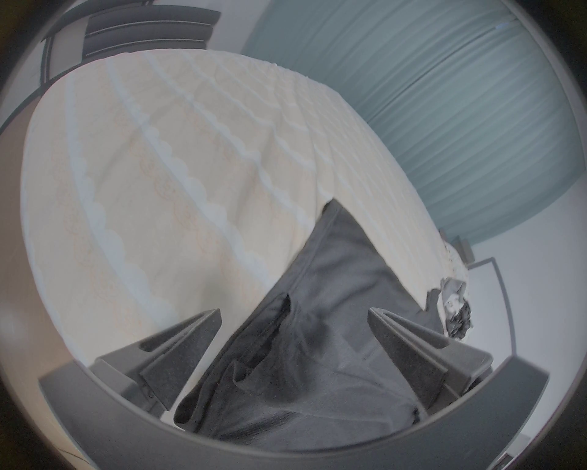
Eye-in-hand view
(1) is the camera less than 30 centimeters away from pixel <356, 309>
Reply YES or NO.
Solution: YES
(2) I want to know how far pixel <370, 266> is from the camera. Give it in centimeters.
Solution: 21.2 centimeters
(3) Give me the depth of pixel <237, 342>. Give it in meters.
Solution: 0.095 meters
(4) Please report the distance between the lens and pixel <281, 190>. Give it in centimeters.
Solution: 17.8 centimeters
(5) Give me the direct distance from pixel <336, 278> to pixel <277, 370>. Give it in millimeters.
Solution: 106 millimeters
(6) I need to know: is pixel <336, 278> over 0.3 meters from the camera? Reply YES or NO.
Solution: NO
